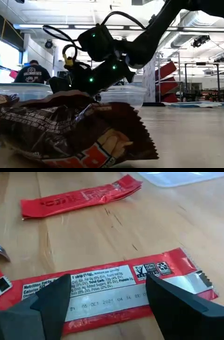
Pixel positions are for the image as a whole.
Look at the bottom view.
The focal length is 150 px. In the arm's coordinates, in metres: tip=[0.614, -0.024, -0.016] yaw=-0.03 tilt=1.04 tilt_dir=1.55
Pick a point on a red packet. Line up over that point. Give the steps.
Red packet: at (110, 288)
Where the gripper would land: (110, 286)
Error right in the picture: about 0.000 m
Error up in the picture: about -0.002 m
Picture right, in the arm's axes = (cos(yaw), sin(yaw)) = (cos(-0.03), sin(-0.03)) = (1.000, -0.030)
Picture up, in the arm's axes = (-sin(yaw), cos(yaw)) = (0.030, 1.000)
Move = error right * picture right + error up * picture up = 0.000 * (1.000, -0.030) + (-0.002) * (0.030, 1.000) = (0.000, -0.002) m
New position = tip + move = (0.614, -0.024) + (0.000, -0.002) = (0.614, -0.026) m
Length of the move = sqrt(0.000^2 + (-0.002)^2) = 0.002 m
Lined up before moving (within 0.02 m)? 0.002 < 0.02, so yes
